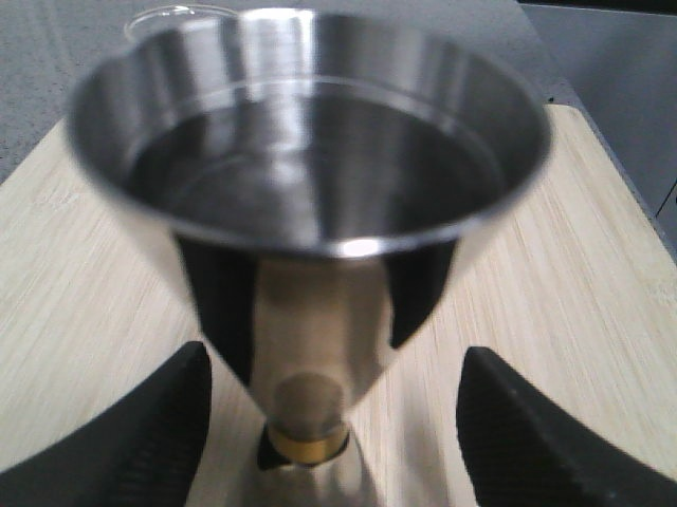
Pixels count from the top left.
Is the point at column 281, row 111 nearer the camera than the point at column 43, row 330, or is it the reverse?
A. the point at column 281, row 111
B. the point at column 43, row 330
A
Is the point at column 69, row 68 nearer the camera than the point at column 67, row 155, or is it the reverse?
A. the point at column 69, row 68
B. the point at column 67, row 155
B
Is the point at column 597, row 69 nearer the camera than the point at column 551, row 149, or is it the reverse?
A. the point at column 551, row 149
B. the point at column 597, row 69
A
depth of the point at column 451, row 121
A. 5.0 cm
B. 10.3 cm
B
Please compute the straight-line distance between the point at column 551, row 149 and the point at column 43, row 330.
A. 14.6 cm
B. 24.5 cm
B
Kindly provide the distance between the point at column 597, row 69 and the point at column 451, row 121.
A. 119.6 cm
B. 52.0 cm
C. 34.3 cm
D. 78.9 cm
D
